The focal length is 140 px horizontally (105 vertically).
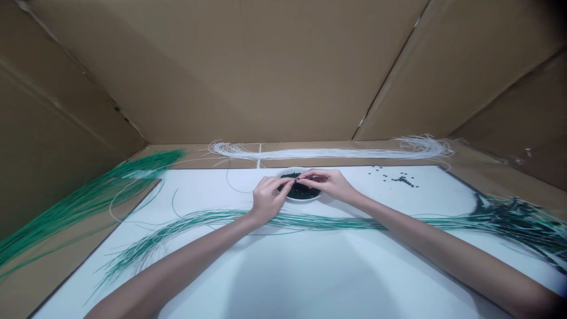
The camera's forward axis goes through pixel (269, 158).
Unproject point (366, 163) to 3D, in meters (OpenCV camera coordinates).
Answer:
(0.289, 0.019, 0.416)

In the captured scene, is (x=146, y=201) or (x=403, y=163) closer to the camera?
(x=146, y=201)

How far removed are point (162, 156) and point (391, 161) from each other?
724 millimetres

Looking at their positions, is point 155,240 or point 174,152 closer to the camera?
point 155,240

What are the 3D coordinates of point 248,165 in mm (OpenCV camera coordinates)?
(-64, 26, 432)

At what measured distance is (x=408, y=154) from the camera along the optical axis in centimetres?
43.0

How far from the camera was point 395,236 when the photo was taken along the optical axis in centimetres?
23.0

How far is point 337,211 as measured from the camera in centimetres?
29.2

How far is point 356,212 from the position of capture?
0.950 ft

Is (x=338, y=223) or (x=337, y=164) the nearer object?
(x=338, y=223)

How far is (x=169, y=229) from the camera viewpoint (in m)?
0.27

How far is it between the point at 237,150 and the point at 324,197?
0.33 meters

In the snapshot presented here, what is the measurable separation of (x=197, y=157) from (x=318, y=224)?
42.2cm

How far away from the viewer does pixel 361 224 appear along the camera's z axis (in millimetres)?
262

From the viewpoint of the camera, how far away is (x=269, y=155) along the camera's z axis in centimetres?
45.9

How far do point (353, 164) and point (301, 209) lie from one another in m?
0.25

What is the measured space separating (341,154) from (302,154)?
125 mm

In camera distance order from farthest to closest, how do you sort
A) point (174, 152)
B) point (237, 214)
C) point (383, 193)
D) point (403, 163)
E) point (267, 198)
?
point (174, 152)
point (403, 163)
point (383, 193)
point (237, 214)
point (267, 198)

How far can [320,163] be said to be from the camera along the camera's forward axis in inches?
16.98

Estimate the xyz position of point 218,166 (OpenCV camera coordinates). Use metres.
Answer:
(-0.153, 0.028, 0.430)

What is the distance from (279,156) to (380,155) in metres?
0.32

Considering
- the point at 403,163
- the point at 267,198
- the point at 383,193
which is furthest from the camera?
the point at 403,163

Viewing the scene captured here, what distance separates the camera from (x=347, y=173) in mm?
381
